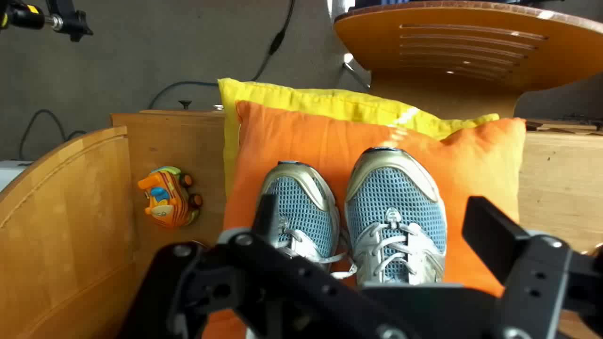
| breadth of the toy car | 8.5 centimetres |
